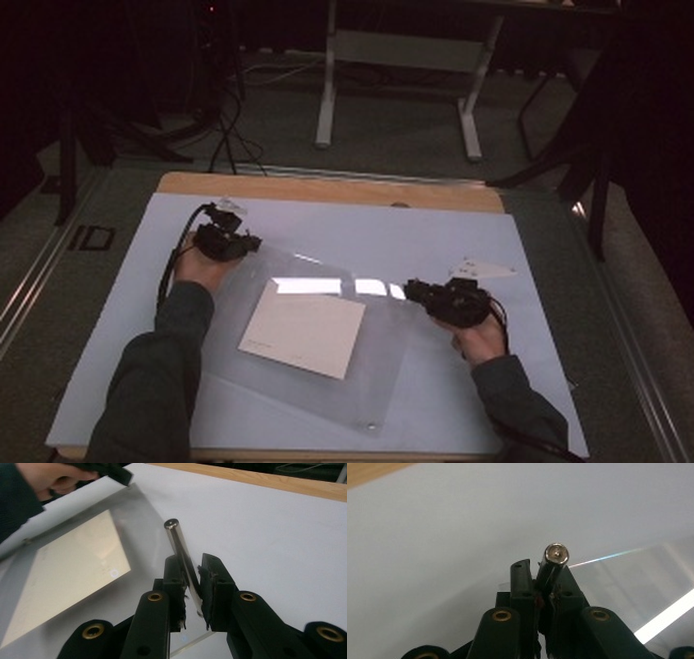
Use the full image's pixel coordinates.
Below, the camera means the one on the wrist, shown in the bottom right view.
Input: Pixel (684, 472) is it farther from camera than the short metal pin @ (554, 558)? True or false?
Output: True
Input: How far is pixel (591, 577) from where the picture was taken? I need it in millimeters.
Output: About 165 millimeters
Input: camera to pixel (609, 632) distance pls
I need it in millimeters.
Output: About 63 millimeters
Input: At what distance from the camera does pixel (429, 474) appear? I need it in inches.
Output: About 7.7 inches
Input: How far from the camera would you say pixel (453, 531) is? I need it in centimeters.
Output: About 17.1 centimeters
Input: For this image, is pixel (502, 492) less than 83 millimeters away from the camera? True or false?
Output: False
